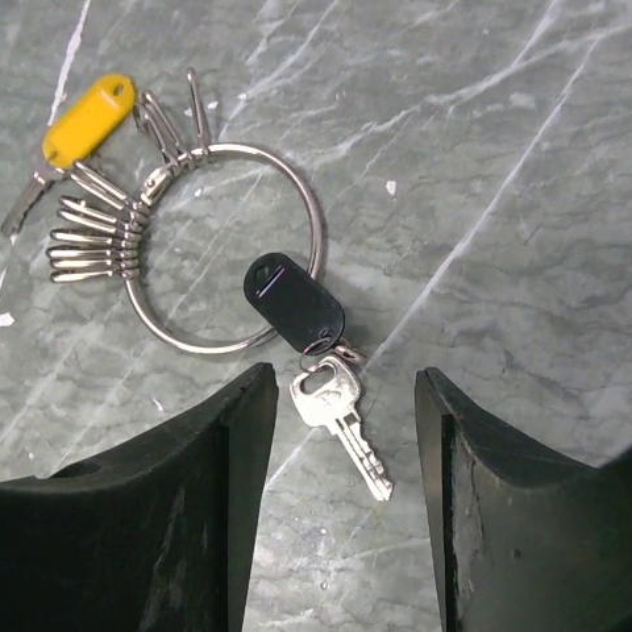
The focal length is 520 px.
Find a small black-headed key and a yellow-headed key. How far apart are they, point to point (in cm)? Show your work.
Small black-headed key: at (290, 299), depth ~ 18.2 cm
Yellow-headed key: at (105, 105), depth ~ 21.7 cm
Gap across the image ~ 11.7 cm
Depth gap = 21.7 - 18.2 = 3.5 cm
Distance = sqrt(gap across the image**2 + depth gap**2) = sqrt(11.7**2 + 3.5**2) = 12.2 cm
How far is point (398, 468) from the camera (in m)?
0.177
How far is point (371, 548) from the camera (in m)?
0.177
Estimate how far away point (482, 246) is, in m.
0.178
